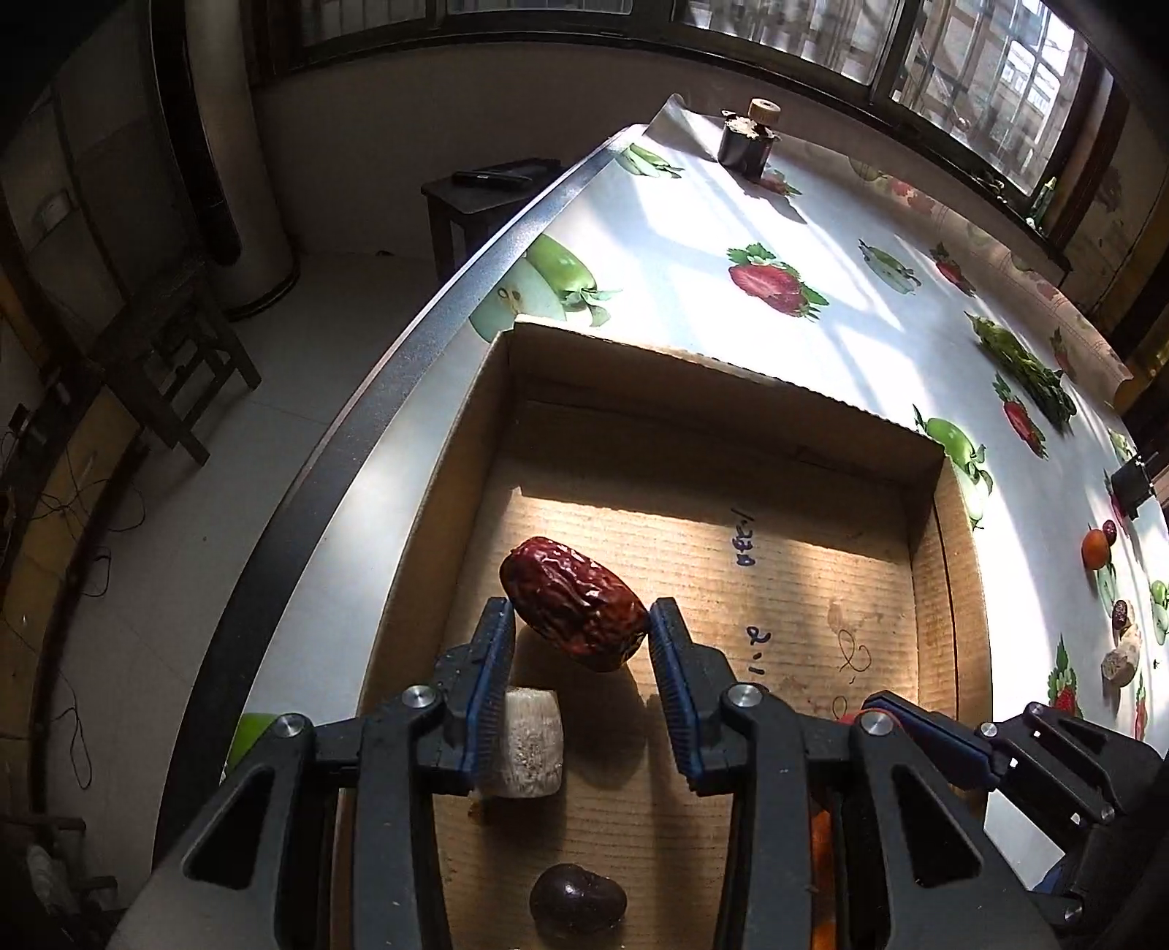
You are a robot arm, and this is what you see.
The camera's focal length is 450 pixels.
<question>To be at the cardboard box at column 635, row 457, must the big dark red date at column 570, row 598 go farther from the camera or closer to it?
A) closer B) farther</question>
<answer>B</answer>
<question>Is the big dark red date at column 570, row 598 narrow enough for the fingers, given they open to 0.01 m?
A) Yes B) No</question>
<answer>B</answer>
